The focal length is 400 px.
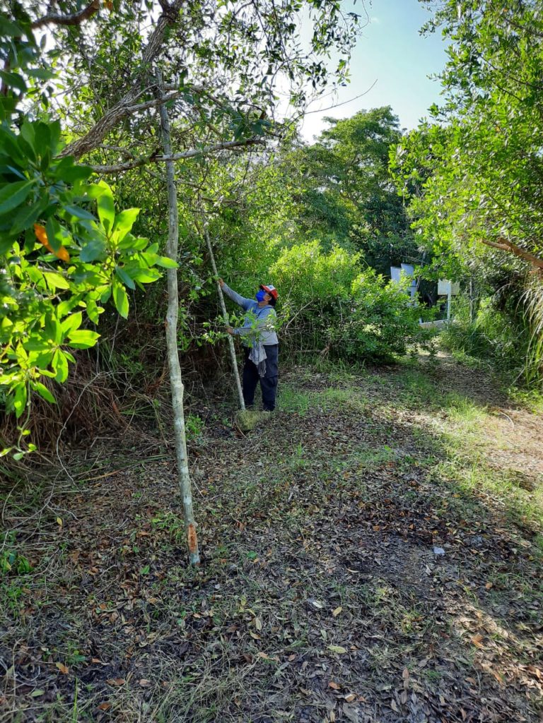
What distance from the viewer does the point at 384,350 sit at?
742 centimetres

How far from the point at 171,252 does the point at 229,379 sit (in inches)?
121

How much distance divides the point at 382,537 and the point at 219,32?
12.4 ft

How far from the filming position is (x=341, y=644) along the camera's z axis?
2.05m

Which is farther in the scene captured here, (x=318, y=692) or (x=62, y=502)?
(x=62, y=502)

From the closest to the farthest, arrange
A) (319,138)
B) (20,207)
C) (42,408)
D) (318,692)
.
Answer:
(20,207), (318,692), (42,408), (319,138)

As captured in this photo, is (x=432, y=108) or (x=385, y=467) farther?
(x=432, y=108)

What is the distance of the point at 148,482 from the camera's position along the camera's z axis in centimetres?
337

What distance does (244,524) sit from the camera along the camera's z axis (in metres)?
2.95

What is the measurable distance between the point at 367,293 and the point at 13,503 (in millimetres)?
6291

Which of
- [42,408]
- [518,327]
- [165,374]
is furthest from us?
[518,327]

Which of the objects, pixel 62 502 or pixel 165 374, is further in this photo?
pixel 165 374

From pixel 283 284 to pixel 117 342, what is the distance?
13.5 ft

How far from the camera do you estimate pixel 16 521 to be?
277cm

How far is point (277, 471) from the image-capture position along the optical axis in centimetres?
367

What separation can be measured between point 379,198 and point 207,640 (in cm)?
2034

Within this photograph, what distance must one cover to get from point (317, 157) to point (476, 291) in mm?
11992

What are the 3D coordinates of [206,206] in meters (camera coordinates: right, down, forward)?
(-0.65, -1.54, 4.01)

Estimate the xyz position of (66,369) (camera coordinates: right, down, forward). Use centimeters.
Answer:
(-68, 3, 133)

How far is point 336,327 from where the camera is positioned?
745 cm

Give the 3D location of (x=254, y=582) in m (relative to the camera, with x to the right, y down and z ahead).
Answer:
(-0.10, 1.33, 2.43)

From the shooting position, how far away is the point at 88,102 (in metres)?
3.20

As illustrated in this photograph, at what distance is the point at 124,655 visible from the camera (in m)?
1.96
